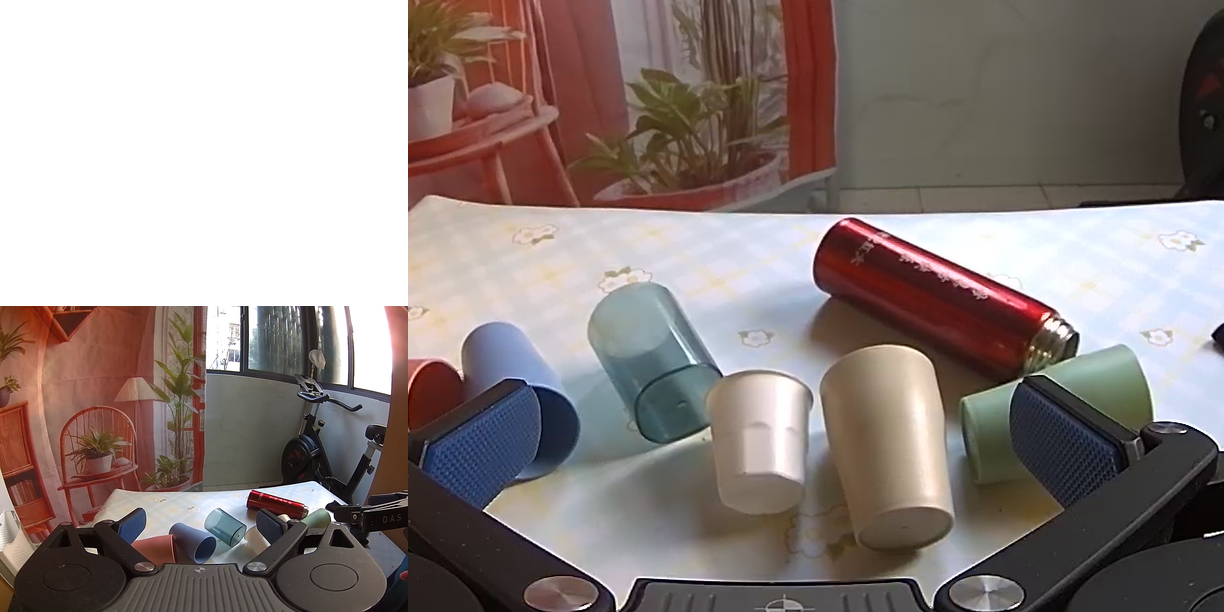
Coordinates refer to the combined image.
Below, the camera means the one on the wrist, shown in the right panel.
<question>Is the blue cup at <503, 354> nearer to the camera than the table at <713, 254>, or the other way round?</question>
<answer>The blue cup.</answer>
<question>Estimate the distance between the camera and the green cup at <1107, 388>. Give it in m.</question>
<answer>0.383 meters.</answer>
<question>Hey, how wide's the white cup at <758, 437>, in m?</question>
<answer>0.056 meters.</answer>
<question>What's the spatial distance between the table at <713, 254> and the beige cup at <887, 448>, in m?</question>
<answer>0.323 meters.</answer>
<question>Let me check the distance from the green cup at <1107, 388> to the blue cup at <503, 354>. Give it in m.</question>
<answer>0.389 meters.</answer>
